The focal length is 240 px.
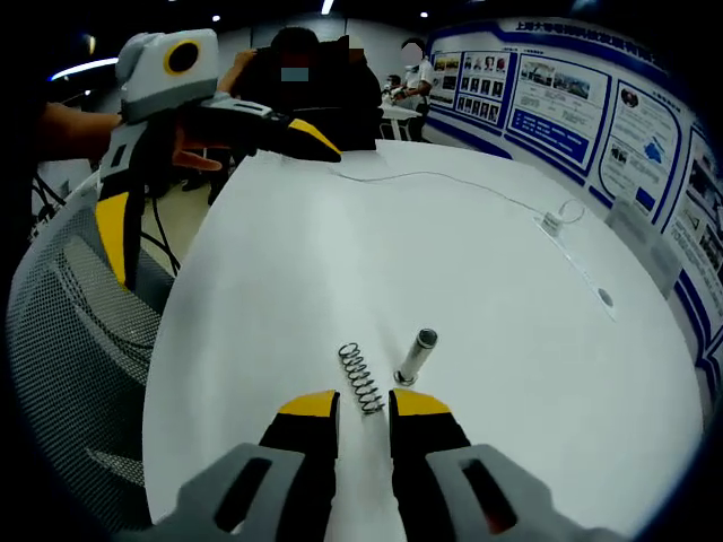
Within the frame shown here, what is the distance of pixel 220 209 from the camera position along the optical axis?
31.0 centimetres

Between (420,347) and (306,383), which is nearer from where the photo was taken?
(420,347)

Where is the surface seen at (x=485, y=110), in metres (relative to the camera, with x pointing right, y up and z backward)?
(1.534, 2.178, -2.190)

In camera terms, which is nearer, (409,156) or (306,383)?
(306,383)

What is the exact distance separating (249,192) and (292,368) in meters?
0.322

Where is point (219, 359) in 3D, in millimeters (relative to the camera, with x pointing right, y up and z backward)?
(-115, -63, -154)

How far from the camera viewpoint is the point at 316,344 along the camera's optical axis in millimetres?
175

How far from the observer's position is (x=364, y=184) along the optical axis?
1.266 ft

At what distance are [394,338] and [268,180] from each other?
369mm

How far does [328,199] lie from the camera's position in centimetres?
33.9

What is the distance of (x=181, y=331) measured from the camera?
0.164 m

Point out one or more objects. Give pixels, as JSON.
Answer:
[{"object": "mesh chair", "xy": [68, 340]}]

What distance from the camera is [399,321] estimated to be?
197 mm

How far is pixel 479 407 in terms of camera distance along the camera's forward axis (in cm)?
14.4

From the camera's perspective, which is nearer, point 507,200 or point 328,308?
point 328,308

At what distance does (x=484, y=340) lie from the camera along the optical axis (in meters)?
0.186

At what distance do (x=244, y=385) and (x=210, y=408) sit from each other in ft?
0.111

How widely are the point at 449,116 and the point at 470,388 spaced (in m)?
4.119
